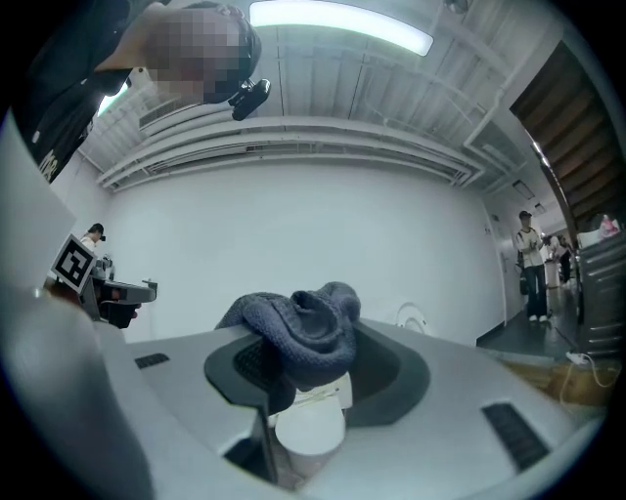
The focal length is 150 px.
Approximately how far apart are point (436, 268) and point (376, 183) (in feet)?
3.612

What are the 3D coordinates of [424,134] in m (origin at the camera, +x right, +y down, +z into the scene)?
(1.311, -1.349, 1.264)

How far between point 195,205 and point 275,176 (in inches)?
37.33

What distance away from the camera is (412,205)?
4.663ft

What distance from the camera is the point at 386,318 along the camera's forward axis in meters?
1.079

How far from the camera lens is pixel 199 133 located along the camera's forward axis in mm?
993

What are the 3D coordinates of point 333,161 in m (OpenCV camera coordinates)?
(0.192, -0.965, 1.536)

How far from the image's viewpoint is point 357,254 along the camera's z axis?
123.0 centimetres

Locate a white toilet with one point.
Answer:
[311, 430]

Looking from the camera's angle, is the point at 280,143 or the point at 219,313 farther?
the point at 280,143

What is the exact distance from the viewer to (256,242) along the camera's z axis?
1.222 metres

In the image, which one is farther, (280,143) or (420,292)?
(280,143)

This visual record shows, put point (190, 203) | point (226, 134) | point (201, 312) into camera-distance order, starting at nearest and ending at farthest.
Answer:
point (201, 312), point (226, 134), point (190, 203)

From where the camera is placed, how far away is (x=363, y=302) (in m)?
1.116

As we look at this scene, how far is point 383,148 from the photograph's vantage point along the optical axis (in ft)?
4.508

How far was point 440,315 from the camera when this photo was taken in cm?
108.5

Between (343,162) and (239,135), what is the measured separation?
1151 millimetres

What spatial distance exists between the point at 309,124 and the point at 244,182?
2.879ft
